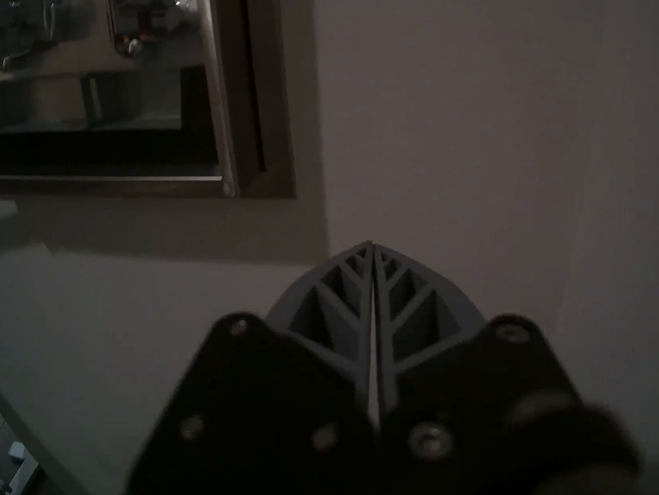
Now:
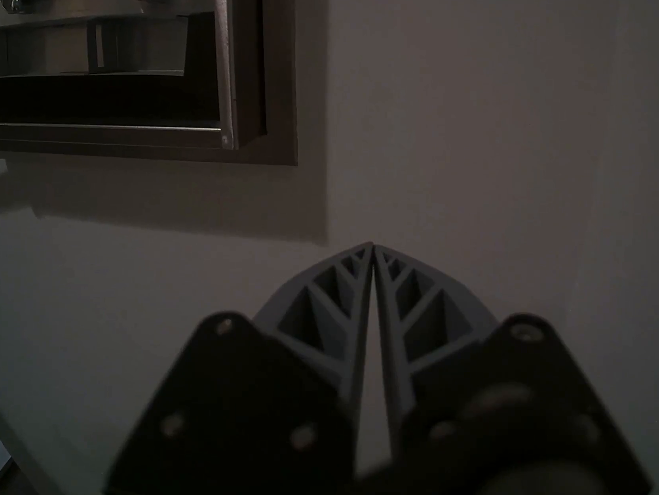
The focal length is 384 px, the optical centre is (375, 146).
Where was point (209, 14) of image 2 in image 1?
[201, 68]
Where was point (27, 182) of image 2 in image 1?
[37, 221]
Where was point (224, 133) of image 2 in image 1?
[225, 182]
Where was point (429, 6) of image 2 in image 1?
[414, 41]
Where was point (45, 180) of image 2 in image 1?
[55, 219]
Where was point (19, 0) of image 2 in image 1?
[10, 59]
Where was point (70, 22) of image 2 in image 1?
[63, 75]
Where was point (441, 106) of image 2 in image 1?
[430, 135]
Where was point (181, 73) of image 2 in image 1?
[178, 121]
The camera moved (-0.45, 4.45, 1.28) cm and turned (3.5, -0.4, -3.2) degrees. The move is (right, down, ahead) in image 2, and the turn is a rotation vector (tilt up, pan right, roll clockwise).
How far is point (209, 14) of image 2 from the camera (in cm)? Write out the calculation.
Same point in image 1: (201, 68)
Lens distortion: small
Corrected for the turn = (201, 68) rotated by (-3.5, 0.4, 3.2) degrees = (210, 83)
Shift in y = 83 − 14 = 69 px
Pixels from centre = 83 − 146 = -63 px
Depth = (focal length × move down − pixels from centre × move ahead) ÷ shift = (384 × 4.45 − (-63) × 1.28) ÷ 69 = (1708.8 − (-80.64)) ÷ 69 = 1789.44 ÷ 69 = 25.9 cm
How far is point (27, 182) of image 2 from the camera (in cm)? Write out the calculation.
Same point in image 1: (37, 221)
Lens distortion: too large to triangulate
Depth by eye ≈ 33.8 cm
